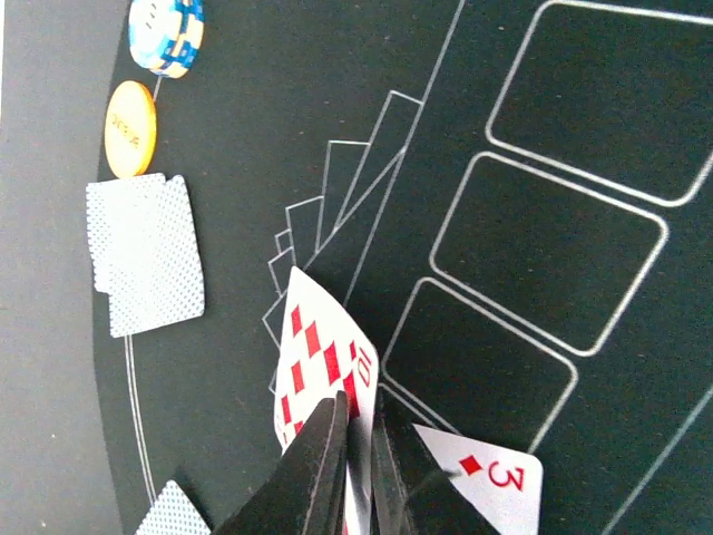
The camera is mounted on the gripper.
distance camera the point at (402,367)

125 millimeters

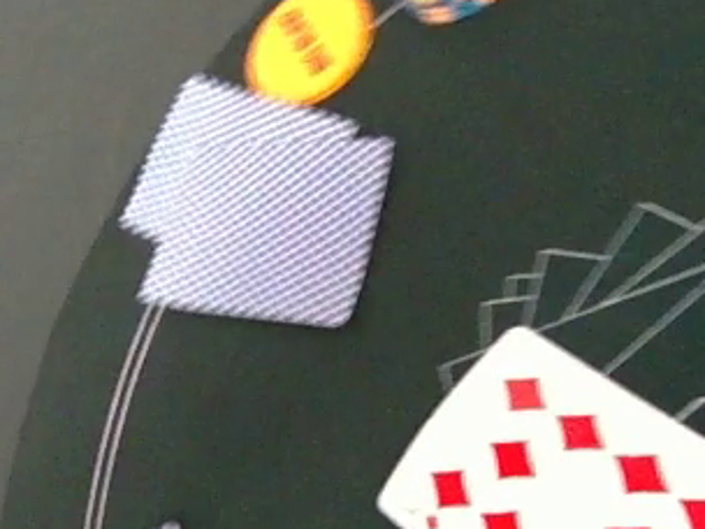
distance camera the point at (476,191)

271 millimeters

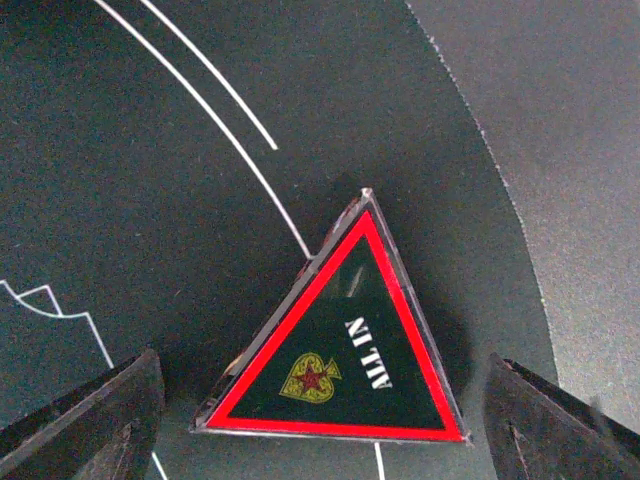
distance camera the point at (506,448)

83 millimeters

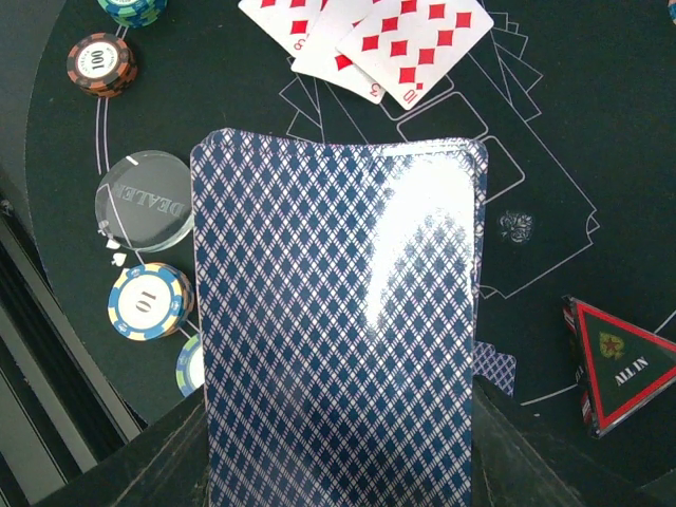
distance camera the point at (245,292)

81 millimeters

